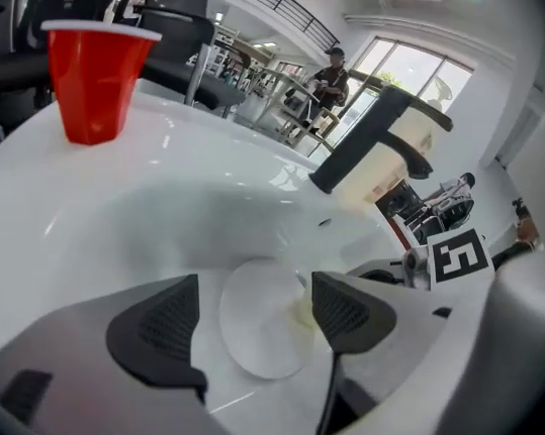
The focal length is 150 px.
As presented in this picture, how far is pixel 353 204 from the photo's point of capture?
288 mm

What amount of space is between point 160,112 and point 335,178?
0.24m

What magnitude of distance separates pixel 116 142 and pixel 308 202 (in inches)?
8.26

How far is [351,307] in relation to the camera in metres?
0.06

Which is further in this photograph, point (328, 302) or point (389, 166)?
point (389, 166)

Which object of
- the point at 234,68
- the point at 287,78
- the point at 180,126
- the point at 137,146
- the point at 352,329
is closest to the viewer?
the point at 352,329

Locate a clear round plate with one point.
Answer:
(263, 318)

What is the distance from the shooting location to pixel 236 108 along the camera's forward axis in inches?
76.63

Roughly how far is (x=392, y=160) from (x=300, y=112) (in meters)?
1.86

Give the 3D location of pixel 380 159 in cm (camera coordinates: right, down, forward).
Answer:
(18.8, -9.4, 22.6)

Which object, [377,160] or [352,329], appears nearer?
[352,329]

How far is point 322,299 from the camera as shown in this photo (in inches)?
3.12

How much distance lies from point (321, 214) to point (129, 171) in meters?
0.22

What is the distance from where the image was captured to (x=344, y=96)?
5.585 ft

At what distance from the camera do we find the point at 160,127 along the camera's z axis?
10.2 centimetres

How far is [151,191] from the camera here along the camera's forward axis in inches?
3.30

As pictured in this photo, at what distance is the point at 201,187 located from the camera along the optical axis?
112 mm

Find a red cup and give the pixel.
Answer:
[92,81]

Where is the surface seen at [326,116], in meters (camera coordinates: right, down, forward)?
(0.572, -1.012, 1.335)
